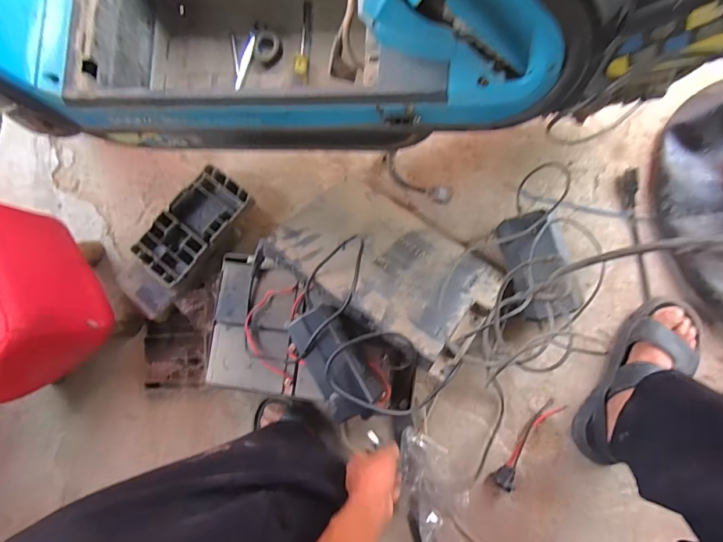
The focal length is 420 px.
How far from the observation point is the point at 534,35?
39.4cm

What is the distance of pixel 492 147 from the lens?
748mm

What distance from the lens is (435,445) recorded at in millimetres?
708

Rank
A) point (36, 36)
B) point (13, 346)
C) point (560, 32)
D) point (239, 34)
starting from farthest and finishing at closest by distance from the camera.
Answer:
1. point (239, 34)
2. point (13, 346)
3. point (36, 36)
4. point (560, 32)

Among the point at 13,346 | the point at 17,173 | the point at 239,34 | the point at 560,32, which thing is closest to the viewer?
the point at 560,32

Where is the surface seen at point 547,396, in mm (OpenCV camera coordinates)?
(315, 212, 684)

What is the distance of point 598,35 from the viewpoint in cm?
36.8

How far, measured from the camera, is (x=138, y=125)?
2.020 ft

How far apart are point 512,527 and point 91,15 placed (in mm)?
981

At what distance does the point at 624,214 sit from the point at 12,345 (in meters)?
0.948

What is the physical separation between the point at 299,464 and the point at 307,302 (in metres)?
0.237

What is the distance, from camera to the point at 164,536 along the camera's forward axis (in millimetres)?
382

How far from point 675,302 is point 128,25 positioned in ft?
3.074

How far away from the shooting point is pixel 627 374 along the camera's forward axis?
1.986ft

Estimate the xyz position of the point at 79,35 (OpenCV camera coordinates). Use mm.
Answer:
(-364, -308, 584)

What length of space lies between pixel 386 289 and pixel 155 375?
50.3 cm

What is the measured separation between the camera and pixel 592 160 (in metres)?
0.710

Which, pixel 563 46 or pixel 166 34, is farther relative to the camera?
pixel 166 34

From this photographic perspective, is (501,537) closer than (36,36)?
No

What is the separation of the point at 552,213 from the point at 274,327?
1.586 feet

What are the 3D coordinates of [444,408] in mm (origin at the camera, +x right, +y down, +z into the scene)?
(145, 238, 718)

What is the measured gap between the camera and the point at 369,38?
498 millimetres

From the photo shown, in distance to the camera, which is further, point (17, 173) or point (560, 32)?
point (17, 173)
